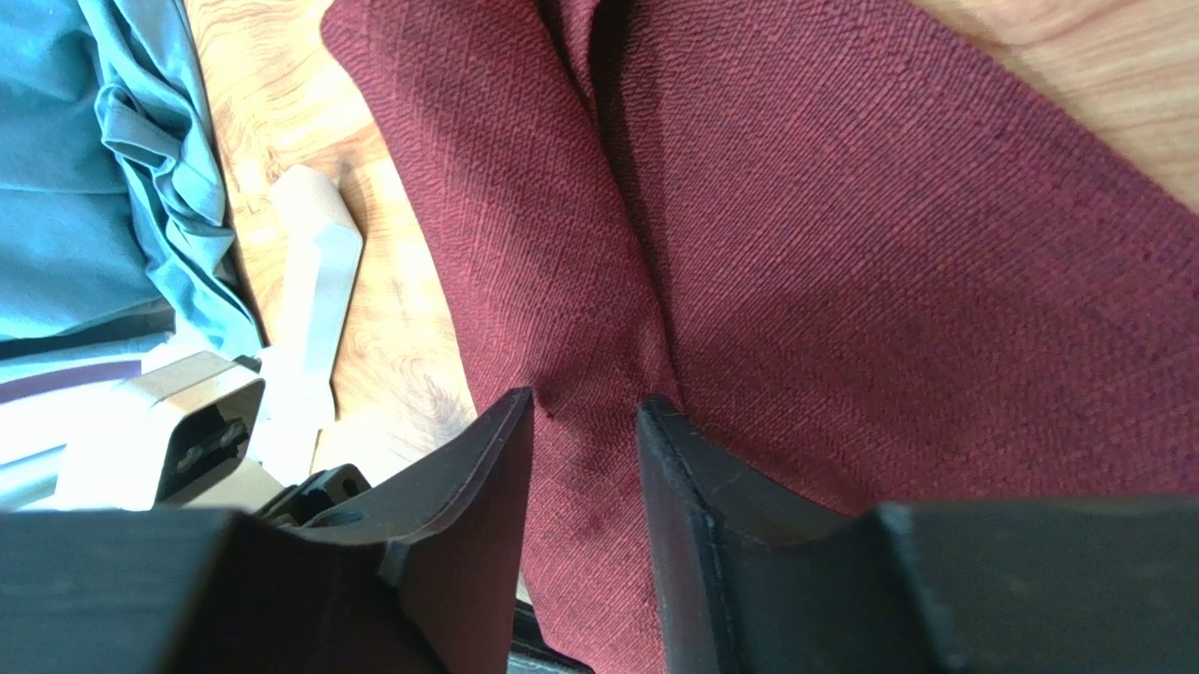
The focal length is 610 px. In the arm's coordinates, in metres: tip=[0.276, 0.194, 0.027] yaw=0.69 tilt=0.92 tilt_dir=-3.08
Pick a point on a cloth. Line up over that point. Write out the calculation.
Cloth: at (772, 221)
Where the gripper would land: (589, 404)
Gap right in the picture ≈ 0.039 m
Gap up in the picture ≈ 0.049 m
Picture right, in the arm's axes = (cos(yaw), sin(yaw)) = (cos(0.69), sin(0.69)) = (0.771, 0.637)
Picture up, in the arm's axes = (-sin(yaw), cos(yaw)) = (-0.637, 0.771)
Move = gap right · picture right + gap up · picture up = 0.039 · (0.771, 0.637) + 0.049 · (-0.637, 0.771) = (-0.001, 0.063) m
Target = tip + move = (0.276, 0.194) + (-0.001, 0.063) = (0.275, 0.257) m
Length of the move = √((-0.001)² + 0.063²) = 0.063 m
Lined up already (within 0.02 m)? 0.063 ≥ 0.02, so no
